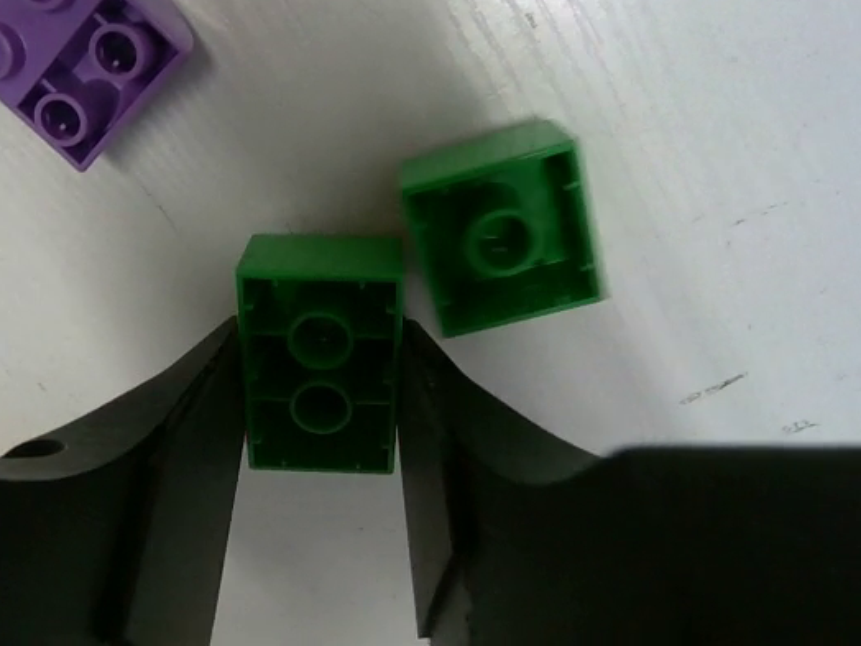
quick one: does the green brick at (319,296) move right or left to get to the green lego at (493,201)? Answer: Right.
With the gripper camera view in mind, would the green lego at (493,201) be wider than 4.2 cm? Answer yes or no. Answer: No.
